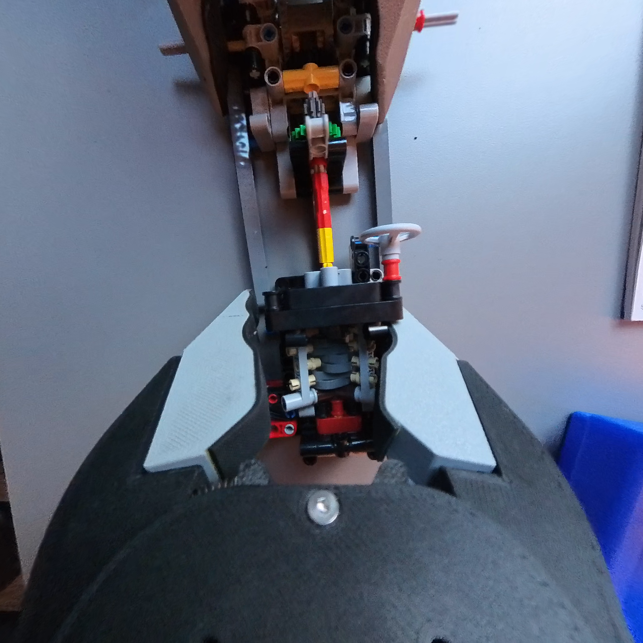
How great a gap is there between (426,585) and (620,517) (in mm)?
148

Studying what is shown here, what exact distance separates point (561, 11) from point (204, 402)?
0.815ft

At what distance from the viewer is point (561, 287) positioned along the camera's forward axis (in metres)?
0.16

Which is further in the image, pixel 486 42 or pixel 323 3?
pixel 486 42

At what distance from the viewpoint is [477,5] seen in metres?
0.14

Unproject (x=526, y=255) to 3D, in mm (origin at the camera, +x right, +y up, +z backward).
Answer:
(117, 38, -154)

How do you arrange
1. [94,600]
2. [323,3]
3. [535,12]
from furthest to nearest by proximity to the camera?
[535,12] → [323,3] → [94,600]

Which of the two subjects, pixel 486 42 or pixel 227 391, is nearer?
pixel 227 391

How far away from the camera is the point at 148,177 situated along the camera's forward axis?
142 mm

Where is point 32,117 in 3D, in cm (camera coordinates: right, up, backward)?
(-14.6, 10.3, -13.6)

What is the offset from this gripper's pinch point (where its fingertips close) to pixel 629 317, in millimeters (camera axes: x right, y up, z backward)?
(178, -12, -3)

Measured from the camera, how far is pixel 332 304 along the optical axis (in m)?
0.10

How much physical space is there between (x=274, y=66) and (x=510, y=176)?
0.432 ft

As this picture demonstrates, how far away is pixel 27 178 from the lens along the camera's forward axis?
13.9cm

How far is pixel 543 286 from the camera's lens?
0.16m

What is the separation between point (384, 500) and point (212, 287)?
134 millimetres

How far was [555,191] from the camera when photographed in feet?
0.49

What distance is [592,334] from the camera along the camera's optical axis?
161mm

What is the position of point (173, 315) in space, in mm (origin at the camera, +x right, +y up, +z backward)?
(-83, 3, -151)

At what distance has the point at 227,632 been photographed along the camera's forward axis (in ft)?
0.12

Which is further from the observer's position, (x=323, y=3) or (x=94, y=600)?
(x=323, y=3)

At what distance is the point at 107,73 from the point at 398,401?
20.4 cm

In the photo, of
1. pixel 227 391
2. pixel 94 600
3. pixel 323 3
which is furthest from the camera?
pixel 323 3

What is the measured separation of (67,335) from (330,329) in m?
0.15

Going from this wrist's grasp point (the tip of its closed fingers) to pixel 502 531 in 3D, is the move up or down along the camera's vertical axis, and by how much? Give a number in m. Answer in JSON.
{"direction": "down", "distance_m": 0.051}

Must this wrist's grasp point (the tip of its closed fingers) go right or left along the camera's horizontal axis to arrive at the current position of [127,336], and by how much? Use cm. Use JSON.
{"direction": "left", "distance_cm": 10.8}

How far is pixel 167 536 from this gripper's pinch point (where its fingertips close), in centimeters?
12.1
